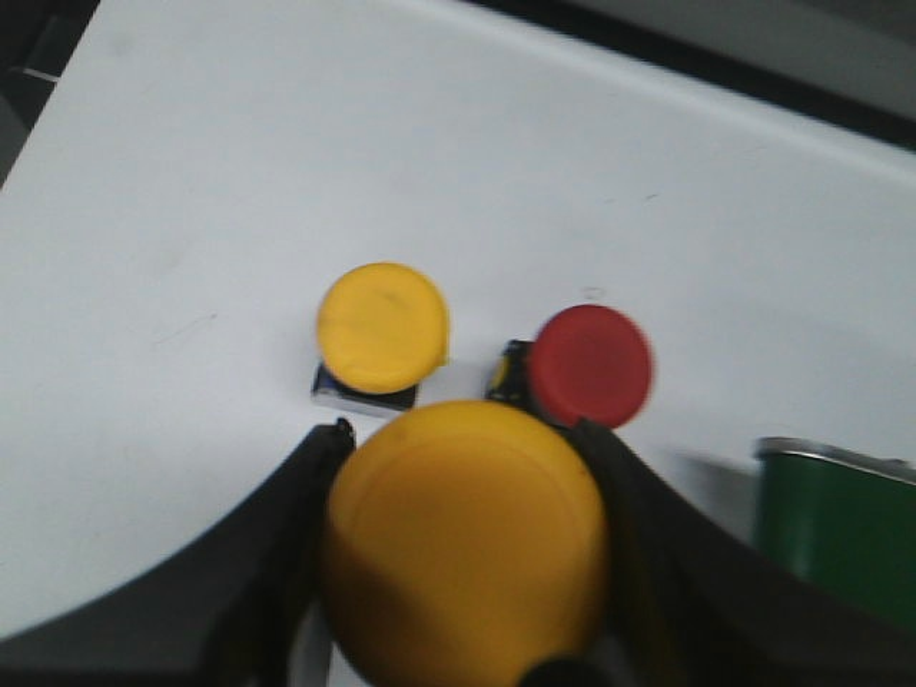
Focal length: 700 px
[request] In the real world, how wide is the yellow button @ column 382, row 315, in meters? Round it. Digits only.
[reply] 0.03
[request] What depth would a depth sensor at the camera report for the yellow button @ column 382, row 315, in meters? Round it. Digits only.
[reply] 0.19
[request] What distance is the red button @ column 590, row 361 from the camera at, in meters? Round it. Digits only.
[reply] 0.19
